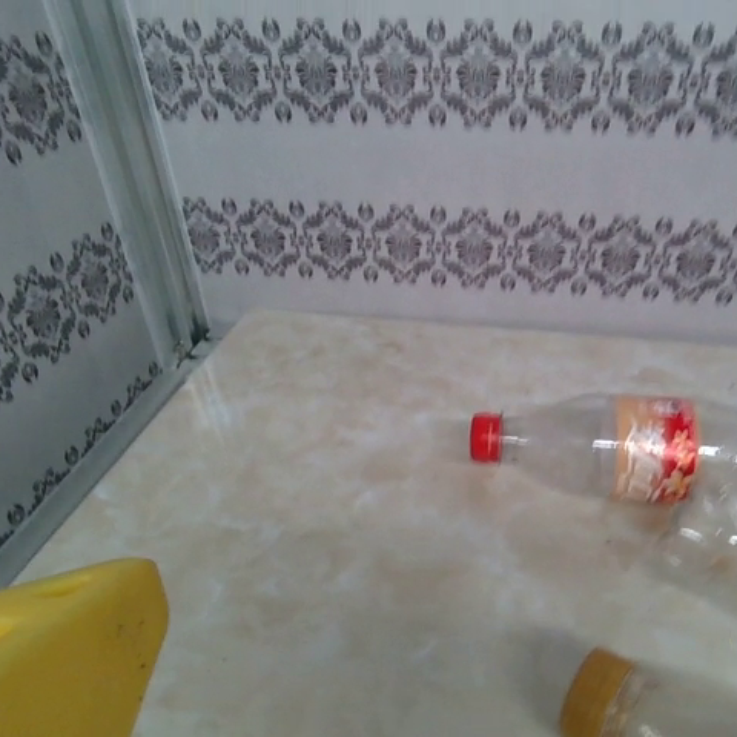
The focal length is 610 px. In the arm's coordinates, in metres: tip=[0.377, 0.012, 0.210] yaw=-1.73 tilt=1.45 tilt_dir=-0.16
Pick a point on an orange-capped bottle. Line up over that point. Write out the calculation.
Orange-capped bottle: pixel (601, 694)
Going straight down, the gripper lands: below the picture
Error right in the picture: about 0.061 m
Error up in the picture: about 0.068 m
Picture right, in the arm's axes = (cos(yaw), sin(yaw)) = (cos(-1.73), sin(-1.73)) = (-0.159, -0.987)
Picture up, in the arm's axes = (-sin(yaw), cos(yaw)) = (0.987, -0.159)
Move = error right * picture right + error up * picture up = 0.061 * (-0.159, -0.987) + 0.068 * (0.987, -0.159) = (0.057, -0.071) m
Target = tip + move = (0.377, 0.012) + (0.057, -0.071) = (0.434, -0.059) m
Length of the move = sqrt(0.057^2 + (-0.071)^2) = 0.091 m
Lined up before moving (within 0.02 m)? 0.091 >= 0.02, so no
